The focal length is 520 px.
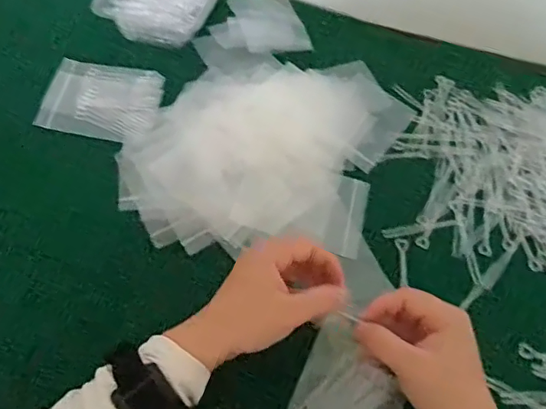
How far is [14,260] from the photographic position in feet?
1.436

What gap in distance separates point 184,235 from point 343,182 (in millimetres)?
161

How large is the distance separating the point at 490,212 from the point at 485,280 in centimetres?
7.6

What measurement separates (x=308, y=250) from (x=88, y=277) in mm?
201

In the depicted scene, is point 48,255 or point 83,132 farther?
point 83,132

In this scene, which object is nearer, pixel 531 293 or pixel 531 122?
pixel 531 293

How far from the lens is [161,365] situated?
1.158ft

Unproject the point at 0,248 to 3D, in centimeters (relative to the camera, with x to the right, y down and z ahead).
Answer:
(-23.2, 3.7, 43.4)

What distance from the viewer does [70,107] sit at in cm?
54.6

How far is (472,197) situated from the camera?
1.751 feet

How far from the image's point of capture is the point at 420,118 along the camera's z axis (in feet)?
1.925

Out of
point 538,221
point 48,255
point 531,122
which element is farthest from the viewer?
point 531,122

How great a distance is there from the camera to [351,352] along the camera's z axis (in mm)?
414

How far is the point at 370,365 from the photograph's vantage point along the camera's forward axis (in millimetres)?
413

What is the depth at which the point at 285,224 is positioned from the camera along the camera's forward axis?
48.5 centimetres

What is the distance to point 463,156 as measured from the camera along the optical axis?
56.1 cm

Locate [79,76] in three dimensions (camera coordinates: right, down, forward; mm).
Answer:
(-220, -146, 578)

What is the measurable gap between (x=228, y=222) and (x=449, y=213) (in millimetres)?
217

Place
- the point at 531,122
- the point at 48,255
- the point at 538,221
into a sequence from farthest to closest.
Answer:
1. the point at 531,122
2. the point at 538,221
3. the point at 48,255

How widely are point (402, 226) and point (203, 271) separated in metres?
0.195

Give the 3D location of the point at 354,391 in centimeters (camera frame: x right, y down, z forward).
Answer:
(6.2, 14.3, 41.1)

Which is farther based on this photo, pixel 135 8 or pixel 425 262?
pixel 135 8

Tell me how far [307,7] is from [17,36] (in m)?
0.382
